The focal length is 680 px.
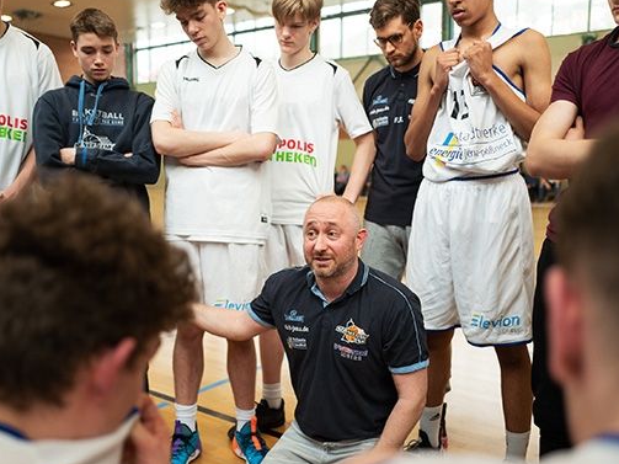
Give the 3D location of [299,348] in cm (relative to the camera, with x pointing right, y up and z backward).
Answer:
(-4, -44, -254)

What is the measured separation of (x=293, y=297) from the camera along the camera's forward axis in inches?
101

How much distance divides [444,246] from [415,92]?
950 mm

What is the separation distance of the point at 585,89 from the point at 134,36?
63.3 ft

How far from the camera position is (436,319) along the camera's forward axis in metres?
2.95

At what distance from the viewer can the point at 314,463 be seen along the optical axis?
243cm

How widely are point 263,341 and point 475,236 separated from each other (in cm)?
122

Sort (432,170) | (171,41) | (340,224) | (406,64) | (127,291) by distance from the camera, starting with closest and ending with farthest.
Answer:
(127,291) → (340,224) → (432,170) → (406,64) → (171,41)

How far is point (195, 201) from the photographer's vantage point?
3015 mm

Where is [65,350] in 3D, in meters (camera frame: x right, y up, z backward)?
(-0.31, -0.15, -0.86)

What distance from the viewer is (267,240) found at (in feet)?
11.0

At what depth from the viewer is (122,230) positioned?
92cm

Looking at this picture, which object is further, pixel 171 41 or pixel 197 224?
pixel 171 41

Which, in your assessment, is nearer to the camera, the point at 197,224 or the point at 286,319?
the point at 286,319

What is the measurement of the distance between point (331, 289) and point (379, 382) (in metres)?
0.38

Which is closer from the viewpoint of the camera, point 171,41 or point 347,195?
point 347,195

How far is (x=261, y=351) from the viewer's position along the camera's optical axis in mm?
3439

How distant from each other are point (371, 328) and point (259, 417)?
1344mm

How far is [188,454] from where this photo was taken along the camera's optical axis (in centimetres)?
301

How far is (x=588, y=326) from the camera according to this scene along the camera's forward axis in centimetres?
70

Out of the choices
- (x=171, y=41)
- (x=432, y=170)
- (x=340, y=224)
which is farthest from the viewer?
(x=171, y=41)

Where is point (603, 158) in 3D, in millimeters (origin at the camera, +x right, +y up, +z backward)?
(297, 74, -693)

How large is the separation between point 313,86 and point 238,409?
165 centimetres
